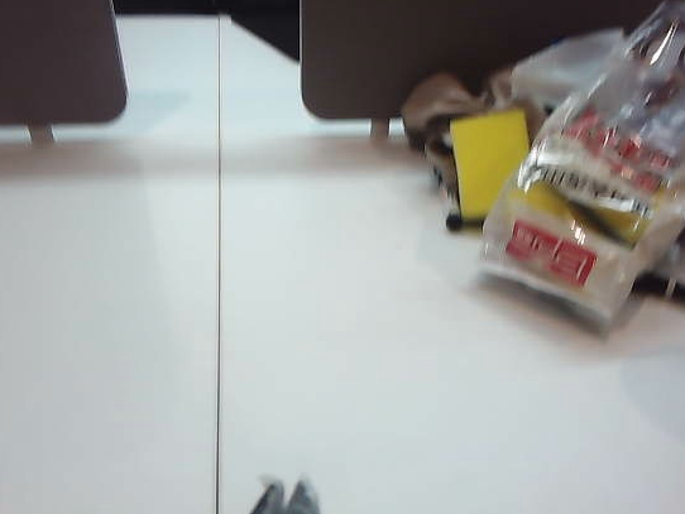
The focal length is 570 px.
From this vantage point, how far off is the yellow block at 491,159? [centimetres]
53.6 centimetres.

Work out how far the point at 190,411 is from the camera's viewpoint. [centimetres]
33.7 centimetres.

Tell me whether the point at 566,326 is closer to the camera than the point at 531,446.
No.

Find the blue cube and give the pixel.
No blue cube visible.

